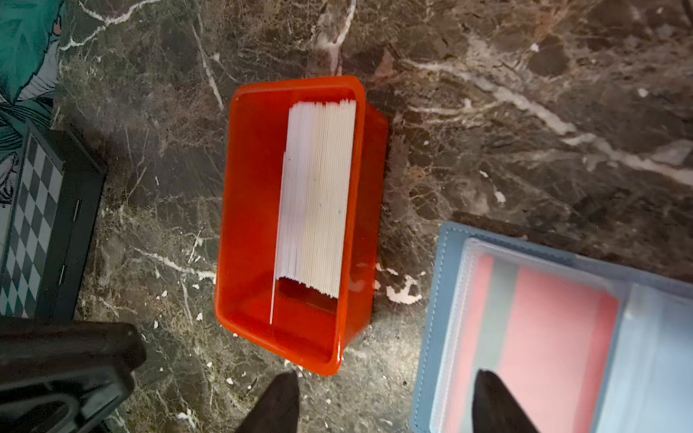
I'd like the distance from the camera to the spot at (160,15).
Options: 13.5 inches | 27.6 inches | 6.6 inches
13.5 inches
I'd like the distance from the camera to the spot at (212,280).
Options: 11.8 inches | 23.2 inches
11.8 inches
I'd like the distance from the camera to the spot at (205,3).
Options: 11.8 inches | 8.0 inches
11.8 inches
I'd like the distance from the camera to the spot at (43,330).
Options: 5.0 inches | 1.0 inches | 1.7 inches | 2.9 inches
5.0 inches
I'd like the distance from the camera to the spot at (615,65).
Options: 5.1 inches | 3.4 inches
5.1 inches
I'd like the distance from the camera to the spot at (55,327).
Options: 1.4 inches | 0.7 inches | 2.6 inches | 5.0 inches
5.0 inches
